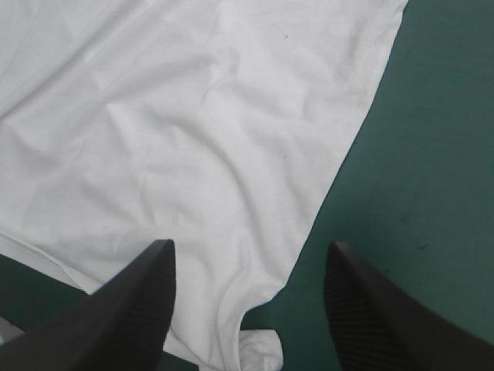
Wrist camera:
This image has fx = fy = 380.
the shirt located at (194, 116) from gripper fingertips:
0.237 m
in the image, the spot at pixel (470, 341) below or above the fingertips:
below
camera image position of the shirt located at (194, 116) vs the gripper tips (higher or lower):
higher
